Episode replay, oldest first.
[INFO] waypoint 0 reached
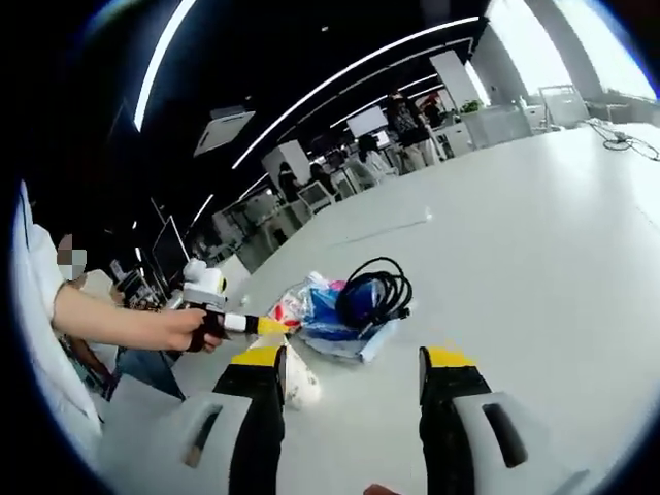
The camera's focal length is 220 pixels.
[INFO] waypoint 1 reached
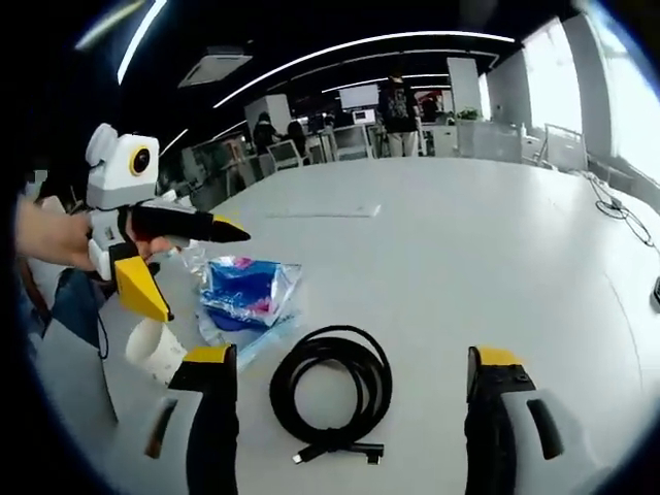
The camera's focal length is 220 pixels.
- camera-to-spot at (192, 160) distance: 391.6 cm
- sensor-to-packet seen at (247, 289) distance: 25.4 cm
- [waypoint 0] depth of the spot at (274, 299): 52.5 cm
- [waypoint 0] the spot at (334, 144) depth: 346.1 cm
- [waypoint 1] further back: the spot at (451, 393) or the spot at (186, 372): the spot at (451, 393)
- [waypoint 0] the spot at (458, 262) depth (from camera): 29.0 cm
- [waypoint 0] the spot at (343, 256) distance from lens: 52.7 cm
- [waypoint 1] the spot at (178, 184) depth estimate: 370.8 cm
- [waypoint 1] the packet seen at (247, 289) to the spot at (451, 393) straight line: 25.1 cm
